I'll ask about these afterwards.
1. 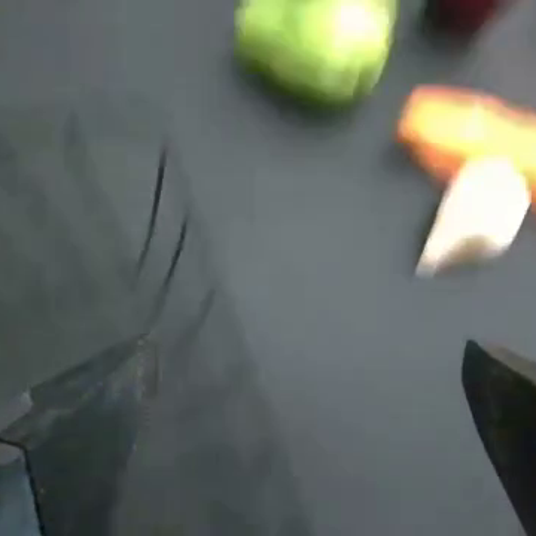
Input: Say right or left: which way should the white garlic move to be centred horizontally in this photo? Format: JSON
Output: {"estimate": "left"}
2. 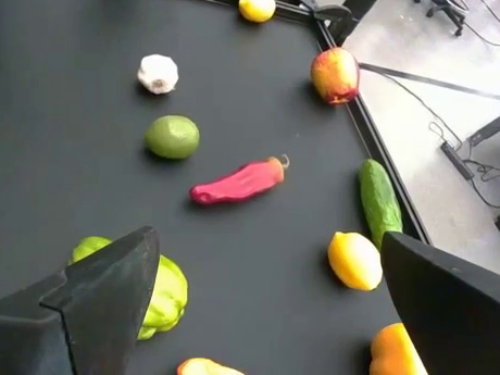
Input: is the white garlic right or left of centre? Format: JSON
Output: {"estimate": "left"}
